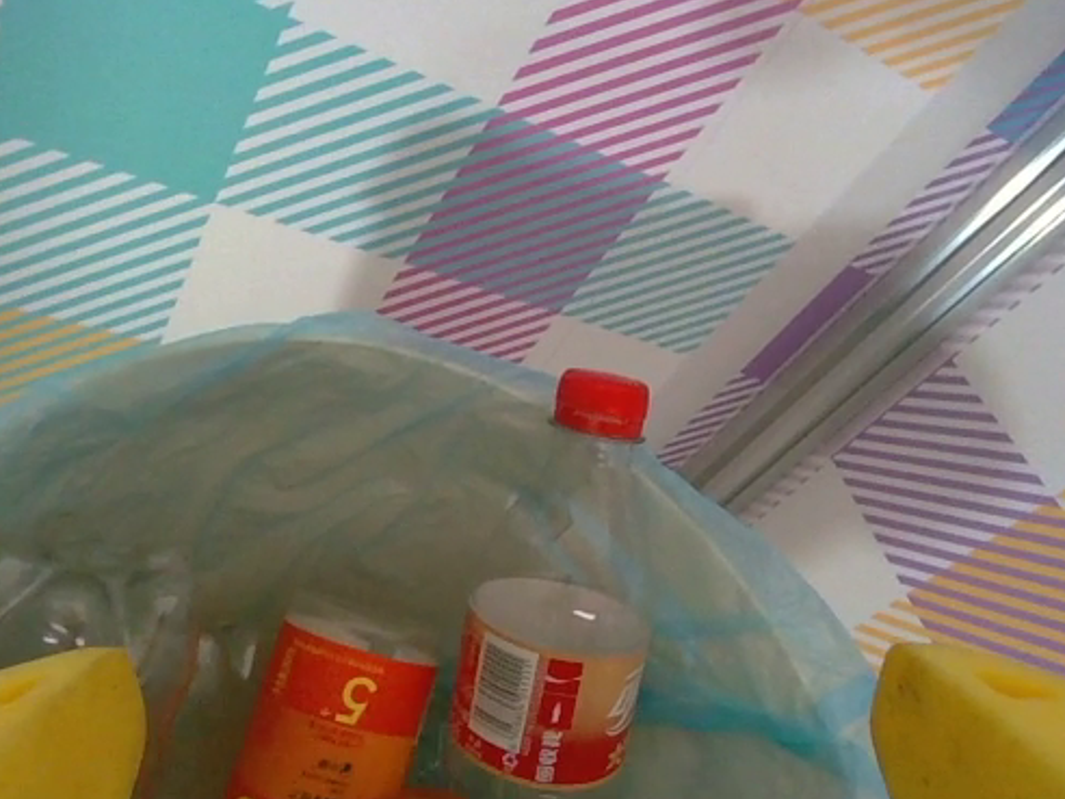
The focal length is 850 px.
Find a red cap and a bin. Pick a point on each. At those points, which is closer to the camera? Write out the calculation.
Red cap: pixel (598, 401), depth ≈ 26.7 cm
Bin: pixel (146, 507), depth ≈ 23.4 cm
Comparison: 23.4 < 26.7
Answer: bin
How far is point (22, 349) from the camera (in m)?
0.393
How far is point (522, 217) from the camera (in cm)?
38.8
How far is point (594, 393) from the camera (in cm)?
26.8
